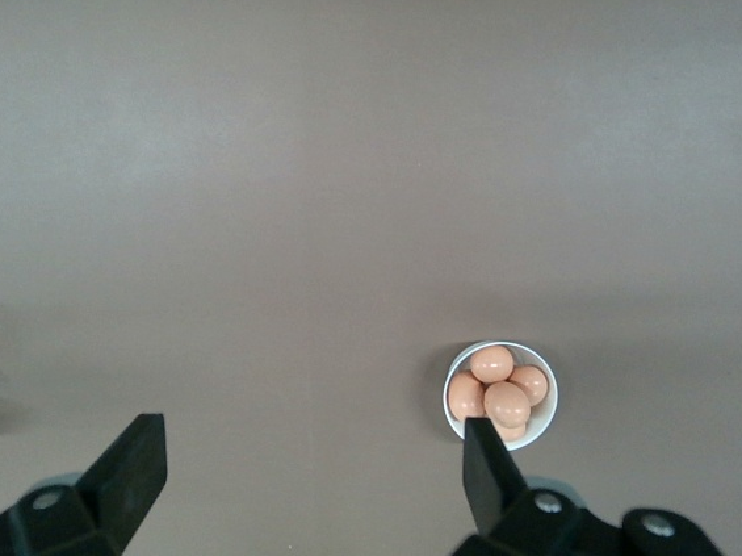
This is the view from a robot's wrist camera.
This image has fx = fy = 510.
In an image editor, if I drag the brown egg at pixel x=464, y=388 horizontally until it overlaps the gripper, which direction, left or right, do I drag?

left

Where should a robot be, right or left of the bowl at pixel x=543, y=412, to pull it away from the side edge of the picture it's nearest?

left

